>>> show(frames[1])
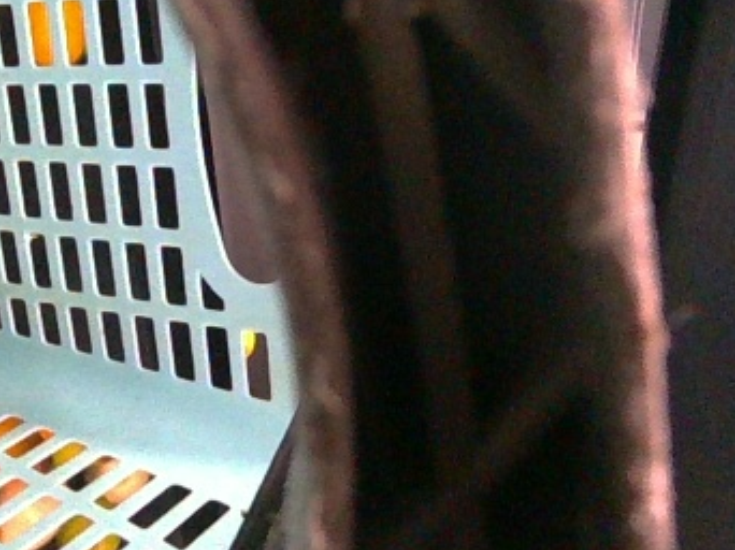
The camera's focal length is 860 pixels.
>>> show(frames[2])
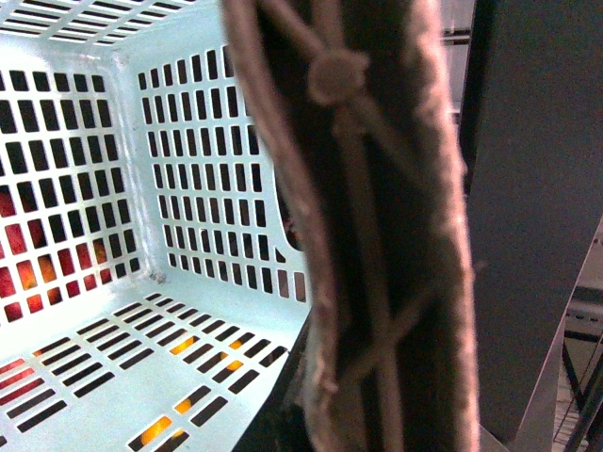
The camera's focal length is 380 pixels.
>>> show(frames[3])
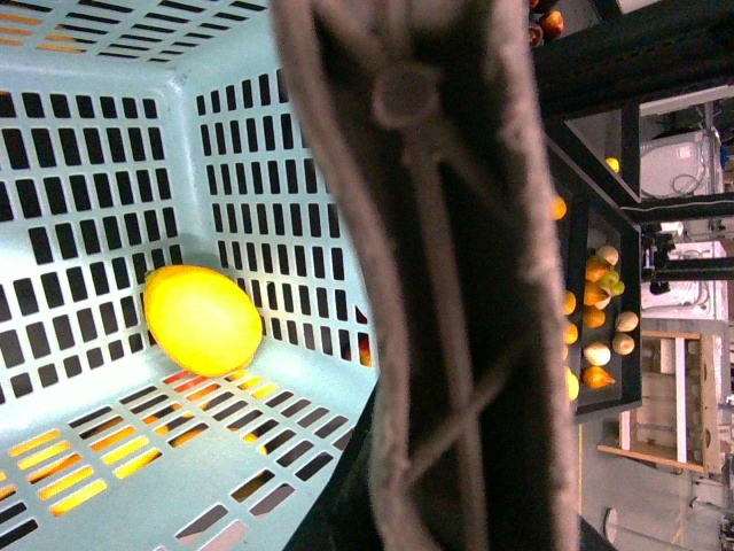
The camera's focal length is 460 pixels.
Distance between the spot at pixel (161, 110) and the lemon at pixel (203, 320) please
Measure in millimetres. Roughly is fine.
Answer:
around 143 millimetres
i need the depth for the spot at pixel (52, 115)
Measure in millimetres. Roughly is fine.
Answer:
around 251 millimetres
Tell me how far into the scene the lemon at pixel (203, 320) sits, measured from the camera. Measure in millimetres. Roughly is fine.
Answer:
around 290 millimetres
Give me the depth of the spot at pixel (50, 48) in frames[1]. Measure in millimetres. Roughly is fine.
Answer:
around 270 millimetres
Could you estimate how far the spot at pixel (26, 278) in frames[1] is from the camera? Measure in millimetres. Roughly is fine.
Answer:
around 304 millimetres
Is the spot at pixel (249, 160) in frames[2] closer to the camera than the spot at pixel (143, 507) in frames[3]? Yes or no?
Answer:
no
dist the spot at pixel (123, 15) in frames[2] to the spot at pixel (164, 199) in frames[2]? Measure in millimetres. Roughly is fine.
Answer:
around 146 millimetres
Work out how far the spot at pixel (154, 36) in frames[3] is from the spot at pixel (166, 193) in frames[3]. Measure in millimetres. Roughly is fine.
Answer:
around 106 millimetres
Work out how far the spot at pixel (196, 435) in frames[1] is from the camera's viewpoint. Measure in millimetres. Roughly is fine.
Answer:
around 288 millimetres
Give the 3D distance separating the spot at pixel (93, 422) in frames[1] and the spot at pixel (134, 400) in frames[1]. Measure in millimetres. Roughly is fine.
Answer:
around 16 millimetres
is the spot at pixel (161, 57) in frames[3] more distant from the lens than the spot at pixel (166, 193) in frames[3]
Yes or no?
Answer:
no
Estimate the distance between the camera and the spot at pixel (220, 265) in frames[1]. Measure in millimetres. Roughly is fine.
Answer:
around 275 millimetres
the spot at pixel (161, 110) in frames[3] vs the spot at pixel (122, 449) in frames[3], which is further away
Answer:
the spot at pixel (161, 110) in frames[3]
